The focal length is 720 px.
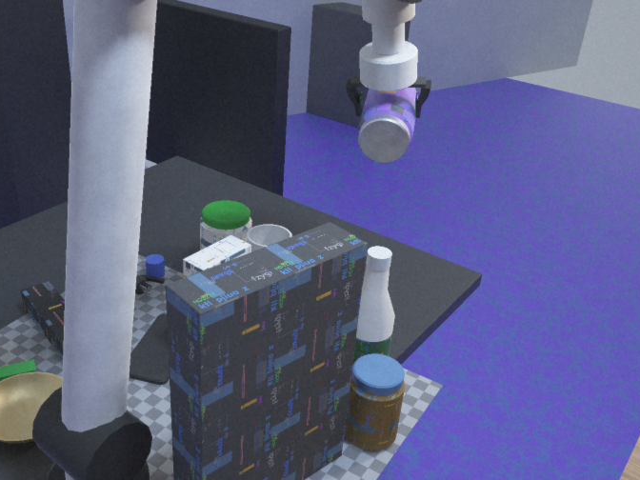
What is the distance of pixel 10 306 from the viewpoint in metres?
1.120

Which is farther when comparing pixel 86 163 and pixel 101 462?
pixel 101 462

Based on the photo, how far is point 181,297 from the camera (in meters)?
0.641

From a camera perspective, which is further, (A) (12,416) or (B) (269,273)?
(A) (12,416)

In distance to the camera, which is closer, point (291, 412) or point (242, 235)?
point (291, 412)

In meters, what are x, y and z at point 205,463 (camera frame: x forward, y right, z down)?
(0.717, -0.115, 0.225)

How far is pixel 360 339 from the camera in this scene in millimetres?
928

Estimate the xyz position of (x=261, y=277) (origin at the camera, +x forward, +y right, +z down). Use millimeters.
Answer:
(679, -56, 36)

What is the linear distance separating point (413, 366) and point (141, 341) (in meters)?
1.481

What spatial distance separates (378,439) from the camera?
0.903 m

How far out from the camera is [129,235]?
0.661 metres

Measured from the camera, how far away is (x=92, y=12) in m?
0.570

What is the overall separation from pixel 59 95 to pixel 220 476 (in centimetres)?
183.8

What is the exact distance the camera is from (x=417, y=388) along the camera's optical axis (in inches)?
40.51

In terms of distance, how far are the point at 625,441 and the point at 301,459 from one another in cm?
165.3

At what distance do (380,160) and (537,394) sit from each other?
61.88 inches

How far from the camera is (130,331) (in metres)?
0.718
